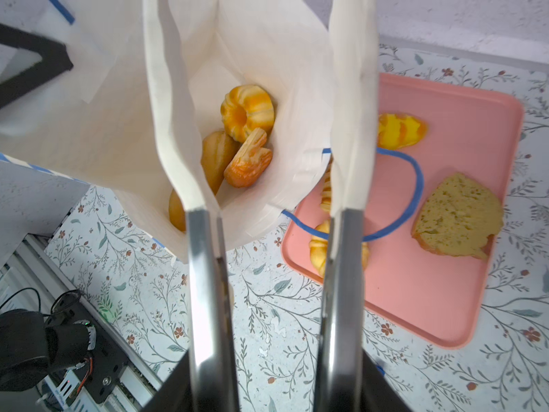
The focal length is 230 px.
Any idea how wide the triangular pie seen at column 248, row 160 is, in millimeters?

45 mm

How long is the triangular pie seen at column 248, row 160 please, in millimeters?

85 mm

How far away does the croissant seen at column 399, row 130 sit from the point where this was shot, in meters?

0.363 m

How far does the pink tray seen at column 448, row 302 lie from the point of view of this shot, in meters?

0.306 m

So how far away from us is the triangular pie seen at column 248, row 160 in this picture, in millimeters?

324 mm

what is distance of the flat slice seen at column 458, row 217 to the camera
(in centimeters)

31.7 cm

